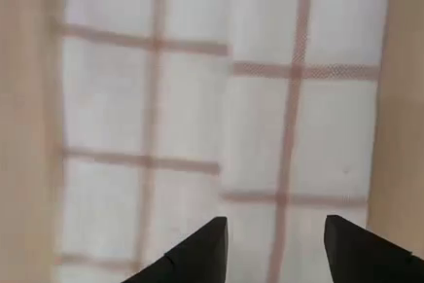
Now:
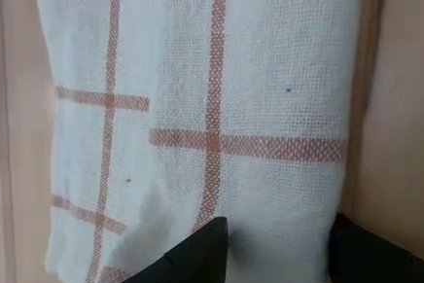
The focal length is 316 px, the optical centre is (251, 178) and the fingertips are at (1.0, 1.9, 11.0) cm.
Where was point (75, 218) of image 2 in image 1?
[95, 271]
